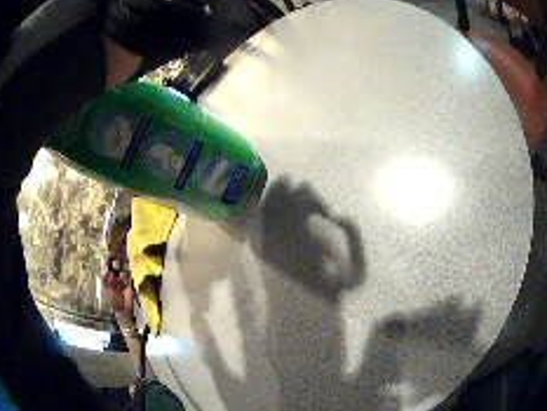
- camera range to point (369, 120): 0.078m
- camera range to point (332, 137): 0.092m
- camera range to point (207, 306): 0.127m
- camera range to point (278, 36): 0.222m
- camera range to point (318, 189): 0.089m
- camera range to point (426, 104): 0.057m
